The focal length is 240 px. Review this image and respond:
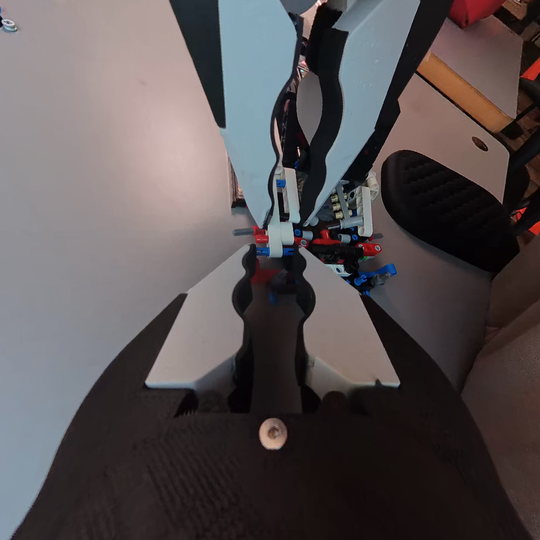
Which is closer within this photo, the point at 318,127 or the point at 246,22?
the point at 246,22

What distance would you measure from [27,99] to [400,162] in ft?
1.087

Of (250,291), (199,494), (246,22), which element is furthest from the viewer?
(250,291)

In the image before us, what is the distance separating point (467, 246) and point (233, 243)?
245 mm

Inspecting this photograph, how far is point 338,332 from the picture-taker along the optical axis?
0.078 m

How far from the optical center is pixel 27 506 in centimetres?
9.6

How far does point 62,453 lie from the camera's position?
0.051 metres

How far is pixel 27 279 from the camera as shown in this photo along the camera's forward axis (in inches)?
5.03

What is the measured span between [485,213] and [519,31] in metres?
4.065

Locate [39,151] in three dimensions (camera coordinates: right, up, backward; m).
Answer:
(-0.150, 0.077, -0.158)

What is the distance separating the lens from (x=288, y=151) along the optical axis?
0.163 metres

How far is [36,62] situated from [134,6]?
0.473ft

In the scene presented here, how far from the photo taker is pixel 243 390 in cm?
13.7

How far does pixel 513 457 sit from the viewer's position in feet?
0.395

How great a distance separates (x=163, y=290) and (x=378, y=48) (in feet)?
0.499

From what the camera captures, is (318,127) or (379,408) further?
(318,127)

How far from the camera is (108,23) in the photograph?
9.16 inches

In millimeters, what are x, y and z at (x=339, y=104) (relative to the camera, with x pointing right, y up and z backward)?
(29, 69, -99)

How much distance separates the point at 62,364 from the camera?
4.62 inches

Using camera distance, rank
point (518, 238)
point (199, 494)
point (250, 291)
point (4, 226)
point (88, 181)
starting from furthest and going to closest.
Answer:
point (518, 238), point (88, 181), point (4, 226), point (250, 291), point (199, 494)

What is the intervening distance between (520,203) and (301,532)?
1.620m

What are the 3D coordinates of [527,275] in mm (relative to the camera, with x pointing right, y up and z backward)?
(229, -5, -206)

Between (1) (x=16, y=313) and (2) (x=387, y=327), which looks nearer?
(2) (x=387, y=327)
